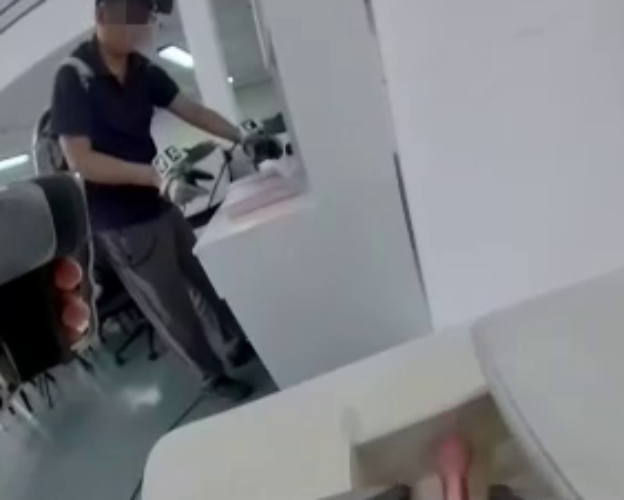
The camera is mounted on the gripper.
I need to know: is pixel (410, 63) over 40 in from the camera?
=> nope
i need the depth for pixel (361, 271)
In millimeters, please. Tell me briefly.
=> Relative to the camera, pixel (361, 271) sits at a depth of 1070 mm.
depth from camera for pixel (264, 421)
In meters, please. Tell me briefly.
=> In camera coordinates, pixel (264, 421) has a depth of 0.281 m.
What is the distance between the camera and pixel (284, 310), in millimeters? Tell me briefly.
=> Pixel (284, 310) appears at a camera distance of 1126 mm.
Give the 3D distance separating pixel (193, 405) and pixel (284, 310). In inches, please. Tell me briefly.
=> Pixel (284, 310) lies at a distance from pixel (193, 405) of about 44.8 in.
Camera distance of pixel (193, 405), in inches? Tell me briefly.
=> The z-distance from the camera to pixel (193, 405) is 72.5 in.
